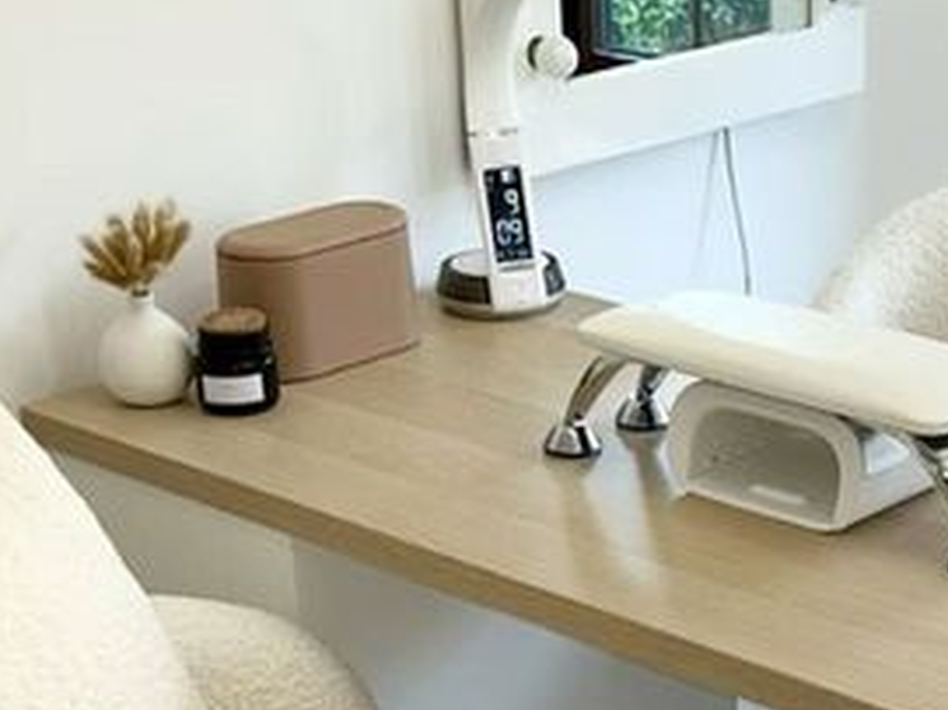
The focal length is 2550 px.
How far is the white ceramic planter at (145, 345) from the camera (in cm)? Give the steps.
Edges: (149, 294), (148, 410)
Physical size ~ 11.4 cm
Apparent size = sqrt((149 - 148)**2 + (410 - 294)**2) = 116 px
Depth = focal length * physical size / apparent size = 2550 * 11.4 / 116 = 250.6 cm
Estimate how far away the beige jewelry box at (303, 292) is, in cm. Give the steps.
Edges: (216, 293), (419, 293)
Physical size ~ 20.6 cm
Apparent size = 419 - 216 = 203 px
Depth = focal length * physical size / apparent size = 2550 * 20.6 / 203 = 258.8 cm
